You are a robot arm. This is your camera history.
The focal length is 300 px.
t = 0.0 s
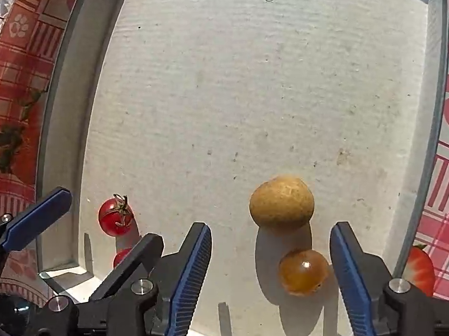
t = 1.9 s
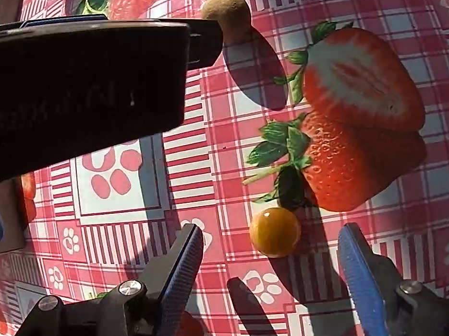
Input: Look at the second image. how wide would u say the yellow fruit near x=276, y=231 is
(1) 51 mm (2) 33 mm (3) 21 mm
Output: (3) 21 mm
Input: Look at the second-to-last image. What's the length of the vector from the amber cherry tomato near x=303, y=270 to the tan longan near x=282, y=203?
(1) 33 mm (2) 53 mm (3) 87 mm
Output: (1) 33 mm
